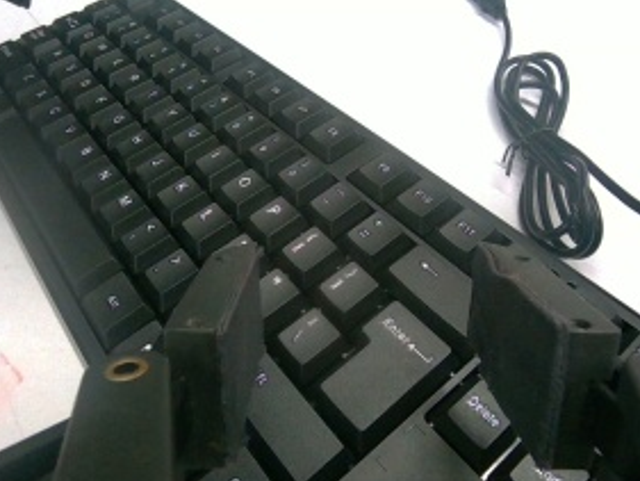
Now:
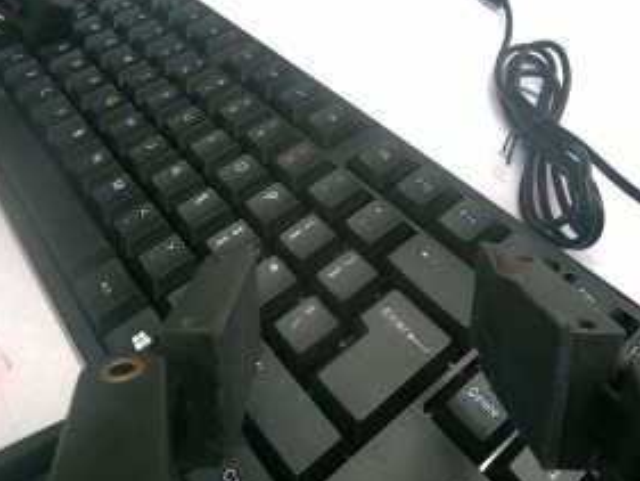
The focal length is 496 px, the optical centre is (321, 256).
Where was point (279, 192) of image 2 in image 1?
[281, 206]
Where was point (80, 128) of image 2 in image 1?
[88, 147]
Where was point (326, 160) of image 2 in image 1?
[328, 174]
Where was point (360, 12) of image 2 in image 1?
[361, 28]
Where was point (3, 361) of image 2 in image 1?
[14, 374]
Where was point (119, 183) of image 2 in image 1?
[126, 199]
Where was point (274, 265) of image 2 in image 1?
[277, 278]
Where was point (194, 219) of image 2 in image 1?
[199, 234]
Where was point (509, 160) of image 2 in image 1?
[508, 171]
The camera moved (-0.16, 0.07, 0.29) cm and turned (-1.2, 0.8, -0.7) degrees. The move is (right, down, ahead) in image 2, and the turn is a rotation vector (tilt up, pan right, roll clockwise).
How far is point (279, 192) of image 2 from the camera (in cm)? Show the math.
Same point in image 1: (281, 206)
Lens distortion: small
Corrected for the turn = (281, 206) rotated by (1.2, -0.8, 0.7) degrees = (275, 195)
Parallax in x = 275 - 279 = -4 px, too small to triangulate
Depth ~ 16.4 cm
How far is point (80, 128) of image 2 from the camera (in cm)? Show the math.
Same point in image 1: (88, 147)
Lens distortion: small
Corrected for the turn = (88, 147) rotated by (1.2, -0.8, 0.7) degrees = (80, 132)
Parallax in y = 132 - 128 = 4 px, too small to triangulate
Depth ~ 19.5 cm
